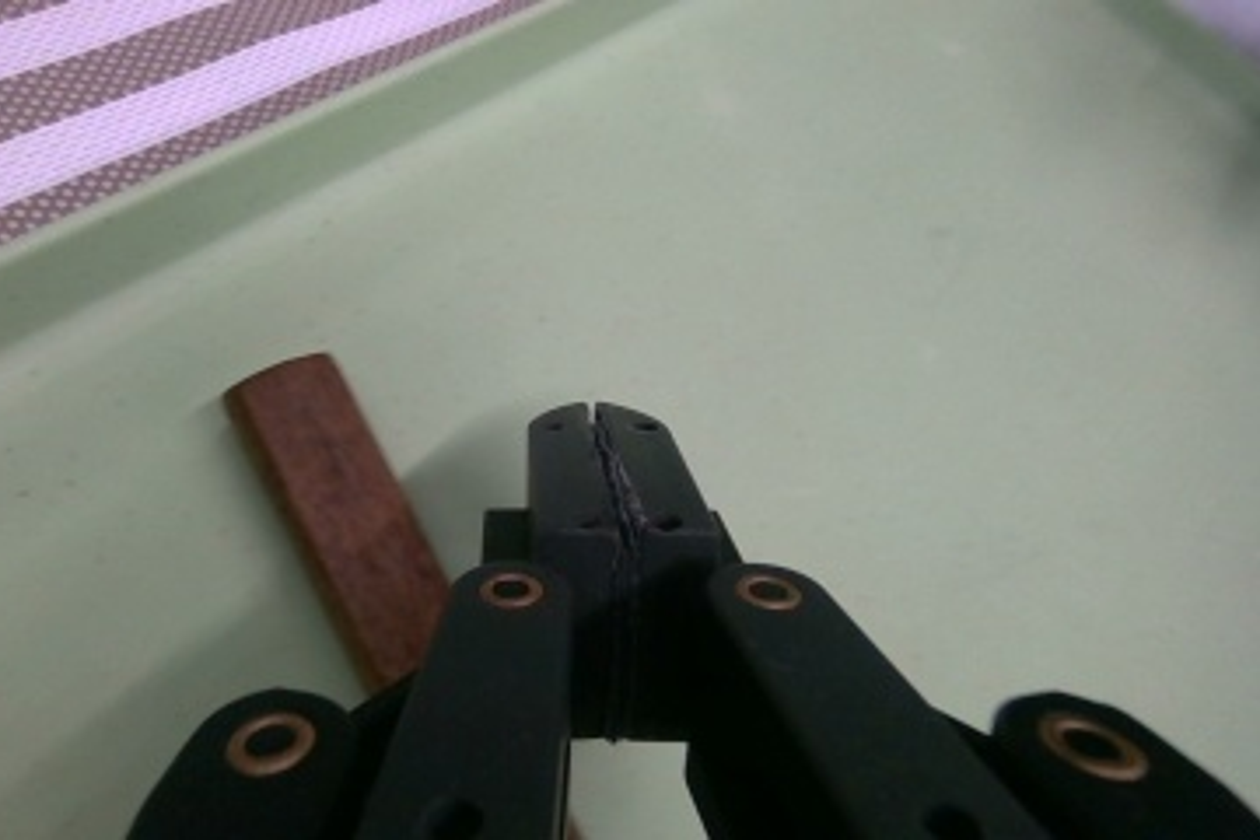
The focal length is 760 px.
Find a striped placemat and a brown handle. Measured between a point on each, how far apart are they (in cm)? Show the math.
Striped placemat: at (47, 106), depth: about 12.5 cm
Brown handle: at (341, 516), depth: about 10.5 cm
Gap across the image: about 8.5 cm
Depth gap = 12.5 - 10.5 = 2.0 cm
Total distance = sqrt(gap across the image^2 + depth gap^2) = sqrt(8.5^2 + 2.0^2) = 8.7 cm
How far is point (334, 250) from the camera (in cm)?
12.7
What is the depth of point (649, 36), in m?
0.176
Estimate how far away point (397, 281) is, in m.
0.128
